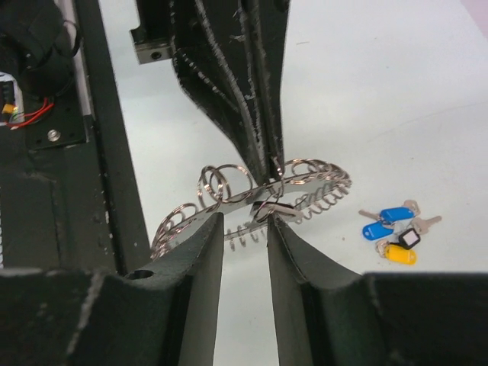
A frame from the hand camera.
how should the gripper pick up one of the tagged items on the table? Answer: pinch it by its plastic tag
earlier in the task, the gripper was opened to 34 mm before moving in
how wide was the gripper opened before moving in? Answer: 34 mm
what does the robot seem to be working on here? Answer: handling a metal hook rack, maybe for keys
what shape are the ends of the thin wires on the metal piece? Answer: they bend round into curled loops.
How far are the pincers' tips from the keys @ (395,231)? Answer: 344 mm
